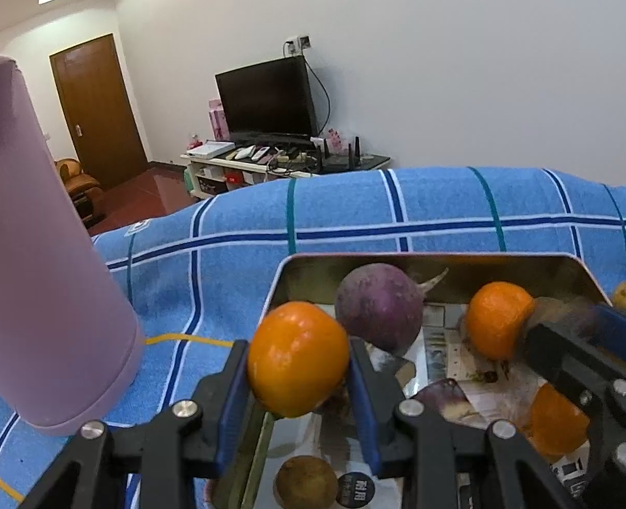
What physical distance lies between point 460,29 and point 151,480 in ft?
4.597

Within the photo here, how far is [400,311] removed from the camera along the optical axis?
0.487ft

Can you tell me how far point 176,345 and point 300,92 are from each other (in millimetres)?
1513

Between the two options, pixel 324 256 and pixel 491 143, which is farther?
pixel 491 143

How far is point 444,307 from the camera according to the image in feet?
0.638

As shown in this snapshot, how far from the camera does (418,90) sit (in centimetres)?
117.8

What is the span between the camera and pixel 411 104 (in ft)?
4.071

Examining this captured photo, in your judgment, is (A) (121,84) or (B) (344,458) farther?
(A) (121,84)

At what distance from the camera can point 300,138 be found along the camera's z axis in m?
1.579

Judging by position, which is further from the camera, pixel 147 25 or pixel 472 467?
pixel 147 25

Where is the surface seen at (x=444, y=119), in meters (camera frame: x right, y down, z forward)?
(0.561, -0.576, 1.175)

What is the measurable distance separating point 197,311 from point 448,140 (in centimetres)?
131.1

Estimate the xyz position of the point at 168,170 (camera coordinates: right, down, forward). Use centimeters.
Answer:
(-173.4, -103.6, 345.6)

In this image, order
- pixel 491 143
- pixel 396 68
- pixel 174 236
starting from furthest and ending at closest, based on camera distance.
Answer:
pixel 396 68 → pixel 491 143 → pixel 174 236

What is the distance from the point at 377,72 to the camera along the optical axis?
1255mm

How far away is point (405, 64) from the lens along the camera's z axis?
1.149 meters

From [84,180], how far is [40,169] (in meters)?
3.143

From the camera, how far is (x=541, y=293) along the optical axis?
0.179 metres

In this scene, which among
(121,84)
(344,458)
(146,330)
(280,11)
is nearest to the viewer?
(344,458)

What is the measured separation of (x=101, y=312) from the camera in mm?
167

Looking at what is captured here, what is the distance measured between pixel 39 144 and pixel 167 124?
338.6 cm

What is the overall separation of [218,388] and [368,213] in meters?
0.171

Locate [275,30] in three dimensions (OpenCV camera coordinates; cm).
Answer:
(-19.5, -128.6, 146.6)
